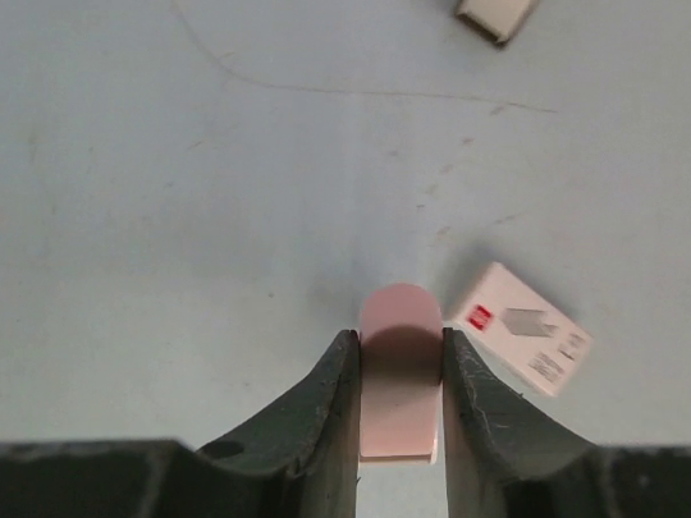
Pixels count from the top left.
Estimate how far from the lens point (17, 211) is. approx. 22.6 cm
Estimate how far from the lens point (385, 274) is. approx. 23.2 cm
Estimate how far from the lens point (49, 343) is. approx. 22.5 cm
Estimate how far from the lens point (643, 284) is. approx. 23.7 cm
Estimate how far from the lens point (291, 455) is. approx. 7.0 cm
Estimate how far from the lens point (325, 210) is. approx. 23.1 cm
